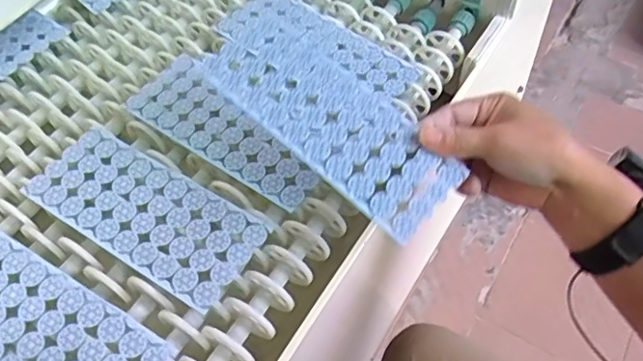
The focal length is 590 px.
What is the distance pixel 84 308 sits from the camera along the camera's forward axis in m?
0.395

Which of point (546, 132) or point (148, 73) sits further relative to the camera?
point (148, 73)

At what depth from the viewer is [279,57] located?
42.3 cm

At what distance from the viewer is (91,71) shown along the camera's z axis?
0.552 metres

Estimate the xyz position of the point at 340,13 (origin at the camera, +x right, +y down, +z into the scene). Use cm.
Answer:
(1.9, -16.4, 57.9)

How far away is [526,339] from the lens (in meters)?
1.310

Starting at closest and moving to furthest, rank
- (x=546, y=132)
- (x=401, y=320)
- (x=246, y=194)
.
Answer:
(x=546, y=132)
(x=246, y=194)
(x=401, y=320)

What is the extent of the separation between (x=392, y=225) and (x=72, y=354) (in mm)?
221

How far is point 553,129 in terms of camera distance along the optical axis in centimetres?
39.2

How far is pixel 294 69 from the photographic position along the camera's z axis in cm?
42.0

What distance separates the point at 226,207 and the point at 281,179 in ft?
0.155

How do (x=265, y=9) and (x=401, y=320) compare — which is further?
(x=401, y=320)

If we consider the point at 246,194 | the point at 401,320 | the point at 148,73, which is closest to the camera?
the point at 246,194

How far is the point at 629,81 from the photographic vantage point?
1.770 meters

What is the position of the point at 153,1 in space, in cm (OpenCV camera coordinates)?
(-17.5, -18.7, 61.2)

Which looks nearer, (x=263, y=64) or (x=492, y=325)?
(x=263, y=64)

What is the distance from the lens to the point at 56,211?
0.445 metres

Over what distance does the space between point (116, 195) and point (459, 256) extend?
1.077 metres

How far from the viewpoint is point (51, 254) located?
0.443 meters

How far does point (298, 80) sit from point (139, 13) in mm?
271

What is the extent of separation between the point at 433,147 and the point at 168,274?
203 mm

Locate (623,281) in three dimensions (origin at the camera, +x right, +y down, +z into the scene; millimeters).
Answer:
(202, 68, 394)

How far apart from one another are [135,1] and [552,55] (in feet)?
5.050
